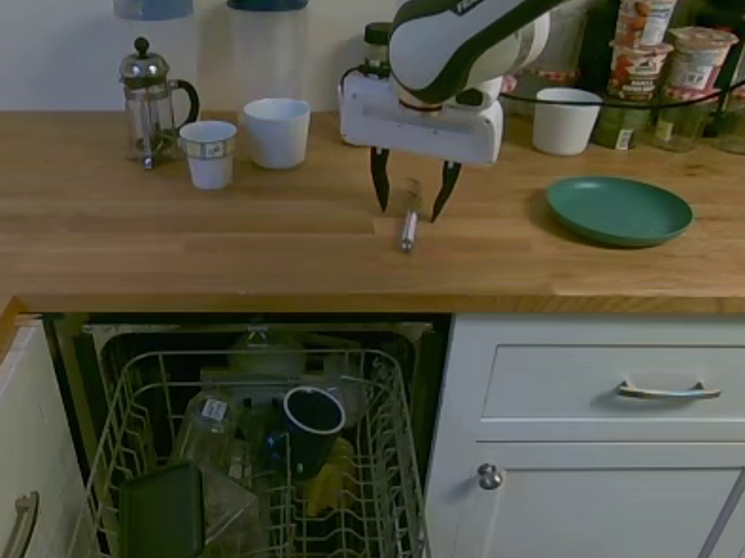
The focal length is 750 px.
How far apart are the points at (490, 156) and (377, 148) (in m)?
0.146
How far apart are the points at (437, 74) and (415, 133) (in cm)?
20.9
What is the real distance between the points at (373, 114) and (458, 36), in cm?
25.2
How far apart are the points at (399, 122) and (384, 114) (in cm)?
2.1
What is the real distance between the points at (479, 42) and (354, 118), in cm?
28.3
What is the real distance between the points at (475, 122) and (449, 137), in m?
0.038
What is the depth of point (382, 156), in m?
0.968
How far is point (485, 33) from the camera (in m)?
0.664
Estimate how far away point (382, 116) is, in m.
0.927
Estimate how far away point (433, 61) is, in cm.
70.8
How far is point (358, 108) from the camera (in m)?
0.930
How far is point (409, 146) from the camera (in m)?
0.937
